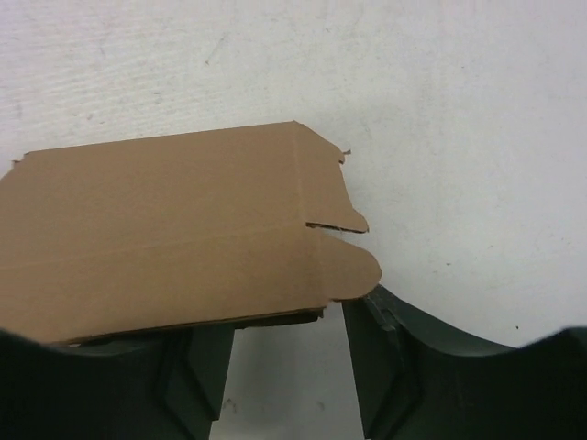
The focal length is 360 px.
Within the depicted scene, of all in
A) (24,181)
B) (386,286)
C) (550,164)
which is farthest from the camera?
(550,164)

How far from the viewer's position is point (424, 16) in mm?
228

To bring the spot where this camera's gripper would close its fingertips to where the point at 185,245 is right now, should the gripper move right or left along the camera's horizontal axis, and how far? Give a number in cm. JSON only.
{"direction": "left", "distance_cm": 2.8}

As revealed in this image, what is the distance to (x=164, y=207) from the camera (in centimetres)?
12.0

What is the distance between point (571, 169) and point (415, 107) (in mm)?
106

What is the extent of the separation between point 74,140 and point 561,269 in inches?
11.06

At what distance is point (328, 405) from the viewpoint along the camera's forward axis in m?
0.179

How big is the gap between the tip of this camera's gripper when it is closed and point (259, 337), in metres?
0.054

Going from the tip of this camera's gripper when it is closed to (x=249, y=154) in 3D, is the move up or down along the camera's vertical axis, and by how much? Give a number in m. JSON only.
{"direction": "up", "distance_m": 0.045}

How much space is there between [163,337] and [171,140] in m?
0.106

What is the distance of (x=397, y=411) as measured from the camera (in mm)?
83

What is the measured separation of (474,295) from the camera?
198 mm

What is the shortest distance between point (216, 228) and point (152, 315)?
1.24 inches

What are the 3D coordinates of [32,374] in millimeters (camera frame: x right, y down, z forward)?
(-30, 18, 41)

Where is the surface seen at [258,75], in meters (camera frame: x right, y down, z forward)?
(-0.019, -0.083, 0.207)

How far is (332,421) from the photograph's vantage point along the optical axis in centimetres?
17.8

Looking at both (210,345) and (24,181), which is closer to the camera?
(210,345)

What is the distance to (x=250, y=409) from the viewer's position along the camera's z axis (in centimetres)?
17.5

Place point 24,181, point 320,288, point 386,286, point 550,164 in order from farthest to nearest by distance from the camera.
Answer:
point 550,164
point 386,286
point 24,181
point 320,288

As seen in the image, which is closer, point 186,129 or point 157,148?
point 157,148

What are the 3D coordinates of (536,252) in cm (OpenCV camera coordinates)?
(14.2, 2.0, 20.7)

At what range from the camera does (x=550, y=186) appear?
217mm

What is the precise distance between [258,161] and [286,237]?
47 mm

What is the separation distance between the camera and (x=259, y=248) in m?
0.102

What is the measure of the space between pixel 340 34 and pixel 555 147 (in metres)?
0.151

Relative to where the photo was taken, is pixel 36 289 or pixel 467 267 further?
pixel 467 267

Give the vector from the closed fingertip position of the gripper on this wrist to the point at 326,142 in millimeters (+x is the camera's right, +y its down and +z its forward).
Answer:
(19, -53, 12)
